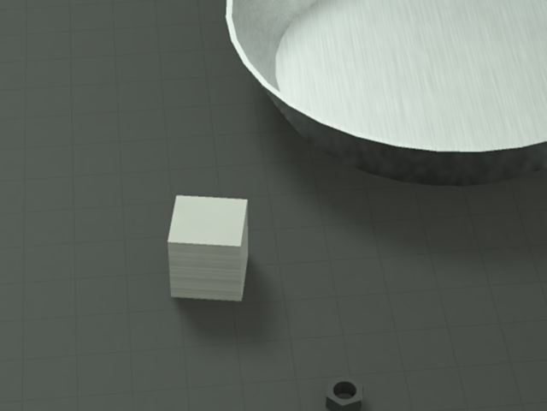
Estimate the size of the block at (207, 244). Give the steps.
Real size ≈ 4.9 cm
Edges: (204, 298), (210, 198)
Apparent size = √((210 - 204)² + (298 - 198)²) = 100 px
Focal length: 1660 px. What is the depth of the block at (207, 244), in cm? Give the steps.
Distance = focal length · real size / apparent size = 1660 · 4.9 / 100 = 81.3 cm
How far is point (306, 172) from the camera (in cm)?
87.8
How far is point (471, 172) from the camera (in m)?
0.851
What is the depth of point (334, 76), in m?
0.931
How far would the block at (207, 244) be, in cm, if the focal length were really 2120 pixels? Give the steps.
Distance = focal length · real size / apparent size = 2120 · 4.9 / 100 = 103.9 cm
